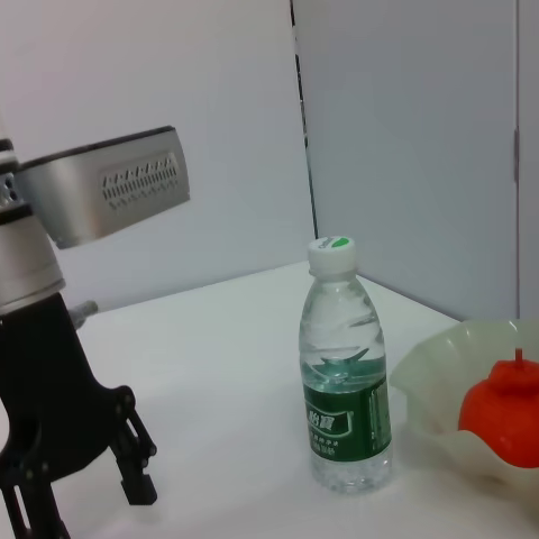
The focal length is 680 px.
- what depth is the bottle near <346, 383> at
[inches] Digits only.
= 17.8
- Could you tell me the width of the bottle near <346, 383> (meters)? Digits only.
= 0.058
